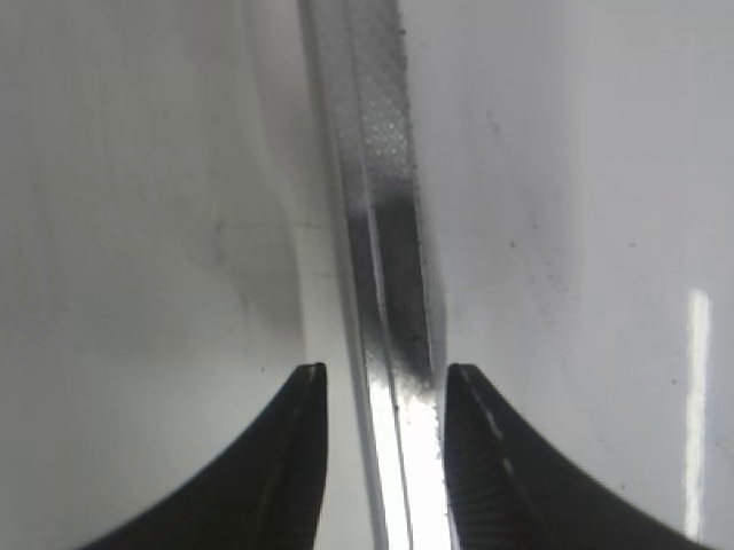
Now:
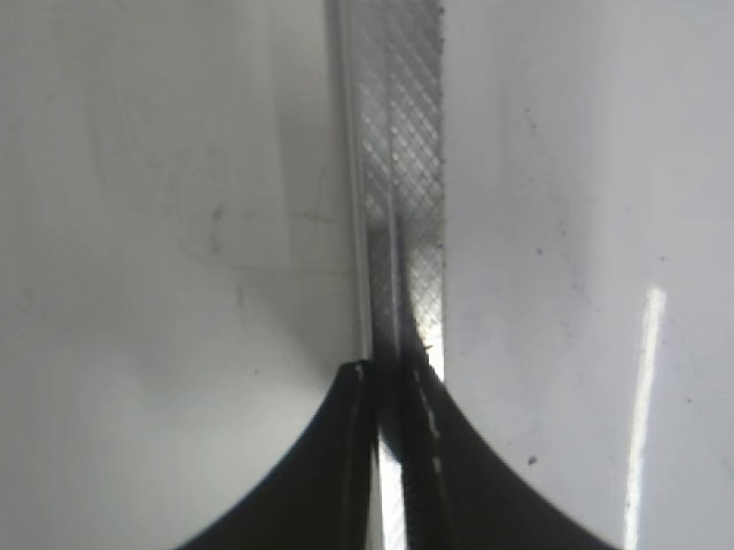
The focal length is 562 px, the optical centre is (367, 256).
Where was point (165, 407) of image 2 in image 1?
[181, 403]
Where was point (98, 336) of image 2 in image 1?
[118, 340]
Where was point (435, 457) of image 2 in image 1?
on the gripper
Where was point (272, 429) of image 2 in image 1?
hidden
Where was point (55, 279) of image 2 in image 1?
[79, 291]
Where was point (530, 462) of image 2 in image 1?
hidden
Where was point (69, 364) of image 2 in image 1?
[94, 367]
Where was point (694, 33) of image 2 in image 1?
[645, 37]
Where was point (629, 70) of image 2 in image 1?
[585, 75]
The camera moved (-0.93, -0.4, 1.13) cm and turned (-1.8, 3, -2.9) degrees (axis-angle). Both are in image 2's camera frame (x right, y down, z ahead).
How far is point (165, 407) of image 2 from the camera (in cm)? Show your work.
In image 1: (181, 403)
Lens distortion: small
With the camera's turn undone = (181, 403) rotated by (1.8, -3, 2.9) degrees = (142, 377)
Parallax in y = 377 - 407 = -30 px
Pixels from centre = 377 - 256 = 121 px
Depth = (focal length × move down - pixels from centre × move ahead) / parallax = (562 × (-0.4) - 121 × 1.13) / (-30) = (-224.8 - 136.73) / (-30) = -361.53 / (-30) = 12.1 cm
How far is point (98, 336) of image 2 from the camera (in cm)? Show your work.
In image 1: (118, 340)
Lens distortion: small
With the camera's turn undone = (118, 340) rotated by (1.8, -3, 2.9) degrees = (79, 310)
Parallax in y = 310 - 336 = -26 px
Pixels from centre = 310 - 256 = 54 px
Depth = (focal length × move down - pixels from centre × move ahead) / parallax = (562 × (-0.4) - 54 × 1.13) / (-26) = (-224.8 - 61.02) / (-26) = -285.82 / (-26) = 11.0 cm
